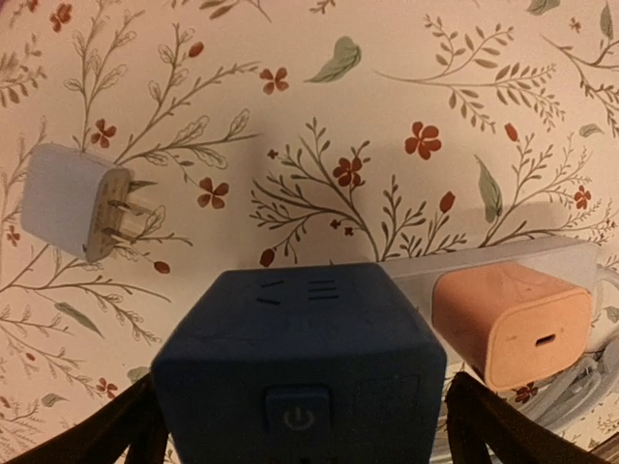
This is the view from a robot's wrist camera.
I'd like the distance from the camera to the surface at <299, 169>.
roughly 13.5 cm
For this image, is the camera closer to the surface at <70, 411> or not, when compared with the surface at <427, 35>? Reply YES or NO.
NO
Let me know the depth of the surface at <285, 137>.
roughly 13.2 cm
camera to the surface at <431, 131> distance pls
roughly 13.3 cm
